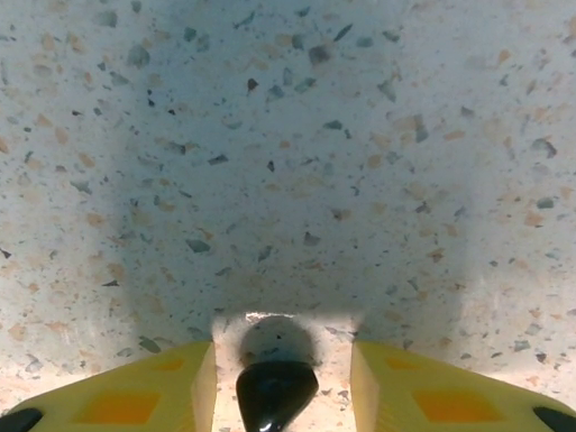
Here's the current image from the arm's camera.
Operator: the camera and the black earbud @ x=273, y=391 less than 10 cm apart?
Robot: yes
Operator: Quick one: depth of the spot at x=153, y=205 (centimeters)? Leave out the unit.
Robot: 8.0
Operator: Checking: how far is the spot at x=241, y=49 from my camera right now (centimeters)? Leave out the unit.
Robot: 6.9
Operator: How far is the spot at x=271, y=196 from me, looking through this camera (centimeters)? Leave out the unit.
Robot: 7.9
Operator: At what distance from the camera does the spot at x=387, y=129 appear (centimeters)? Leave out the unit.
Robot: 7.4
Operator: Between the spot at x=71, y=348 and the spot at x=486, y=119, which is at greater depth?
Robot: spot at x=71, y=348
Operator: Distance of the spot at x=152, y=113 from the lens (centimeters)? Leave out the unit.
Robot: 7.3
